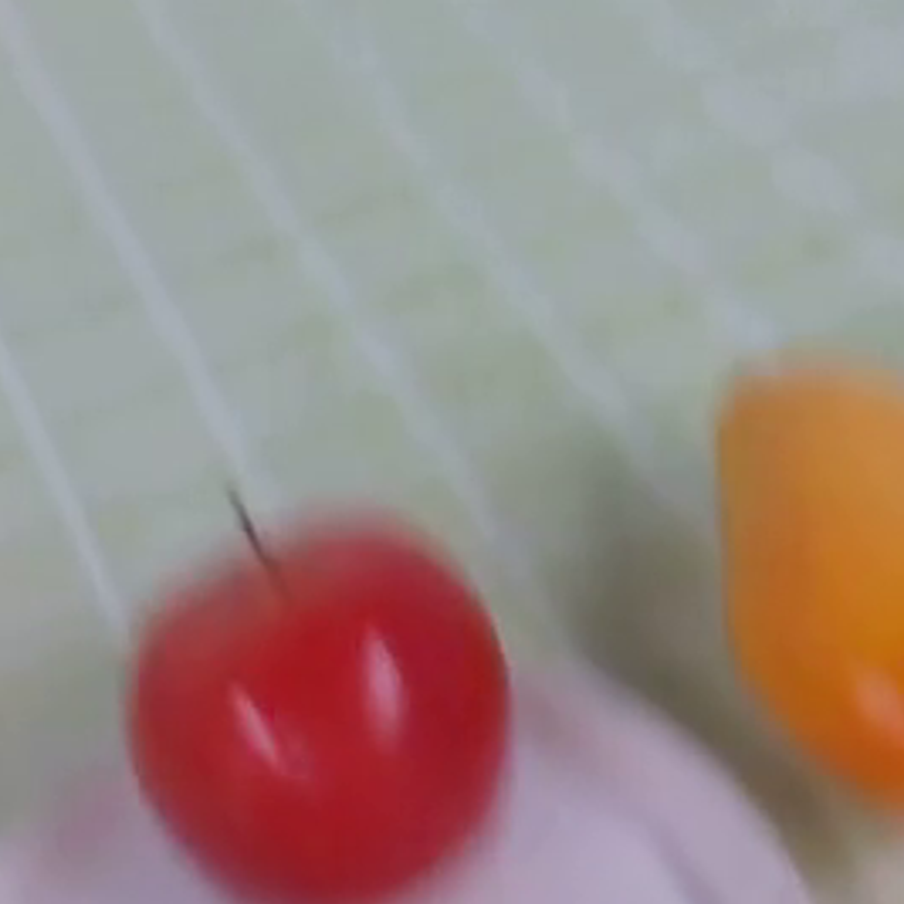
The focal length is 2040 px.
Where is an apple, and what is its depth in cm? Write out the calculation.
Position in the image: (323, 702)
Edge pixels: (129, 694), (507, 731)
Apparent span = sqrt((507 - 129)**2 + (731 - 694)**2) = 380 px
Physical span ~ 7.6 cm
Depth = focal length * physical span / apparent span = 2040 * 7.6 / 380 = 40.8 cm
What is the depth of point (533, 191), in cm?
64.4
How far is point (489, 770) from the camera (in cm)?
40.3
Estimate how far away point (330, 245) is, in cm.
63.8
